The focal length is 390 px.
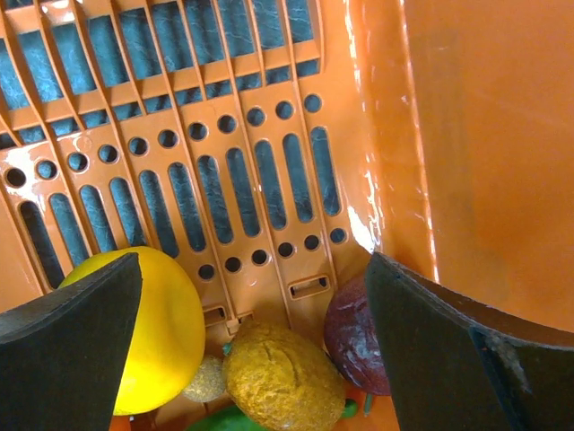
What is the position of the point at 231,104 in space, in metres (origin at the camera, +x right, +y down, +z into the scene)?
(-0.029, -0.058, 0.200)

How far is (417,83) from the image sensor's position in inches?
6.74

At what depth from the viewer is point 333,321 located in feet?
0.70

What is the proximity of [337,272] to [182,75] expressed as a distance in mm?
141

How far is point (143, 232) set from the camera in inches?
8.05

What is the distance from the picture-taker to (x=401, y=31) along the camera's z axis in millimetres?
170

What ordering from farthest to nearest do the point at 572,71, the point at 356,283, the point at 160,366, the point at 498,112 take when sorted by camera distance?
1. the point at 356,283
2. the point at 160,366
3. the point at 498,112
4. the point at 572,71

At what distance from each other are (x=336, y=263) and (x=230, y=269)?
64 millimetres

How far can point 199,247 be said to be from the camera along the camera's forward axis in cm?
21.5

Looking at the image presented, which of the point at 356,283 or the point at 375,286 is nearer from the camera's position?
the point at 375,286

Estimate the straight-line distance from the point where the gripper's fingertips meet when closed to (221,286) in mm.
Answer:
81

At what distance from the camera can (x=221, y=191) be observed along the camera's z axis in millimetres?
212

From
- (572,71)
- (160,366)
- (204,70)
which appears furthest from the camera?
(204,70)

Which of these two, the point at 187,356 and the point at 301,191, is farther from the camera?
the point at 301,191

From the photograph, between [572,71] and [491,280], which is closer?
[572,71]

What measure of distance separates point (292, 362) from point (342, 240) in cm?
7.7

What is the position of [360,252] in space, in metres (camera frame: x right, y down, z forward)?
(0.043, 0.022, 0.237)

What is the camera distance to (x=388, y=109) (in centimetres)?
19.7

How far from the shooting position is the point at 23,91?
6.87 inches

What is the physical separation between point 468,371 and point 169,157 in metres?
0.17

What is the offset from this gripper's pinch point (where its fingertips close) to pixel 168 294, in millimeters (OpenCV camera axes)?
(-42, 19, 27)

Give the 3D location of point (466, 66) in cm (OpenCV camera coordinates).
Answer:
(6.4, -5.3, 14.3)

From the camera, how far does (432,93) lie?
16.5 centimetres

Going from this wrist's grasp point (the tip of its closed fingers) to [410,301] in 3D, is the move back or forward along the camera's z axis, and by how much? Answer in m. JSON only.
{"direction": "back", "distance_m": 0.040}

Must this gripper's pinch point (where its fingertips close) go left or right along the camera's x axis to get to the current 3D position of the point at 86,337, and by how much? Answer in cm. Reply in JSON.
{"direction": "left", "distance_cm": 3.9}

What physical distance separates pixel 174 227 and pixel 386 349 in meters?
0.13

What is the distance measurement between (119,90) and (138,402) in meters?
0.15
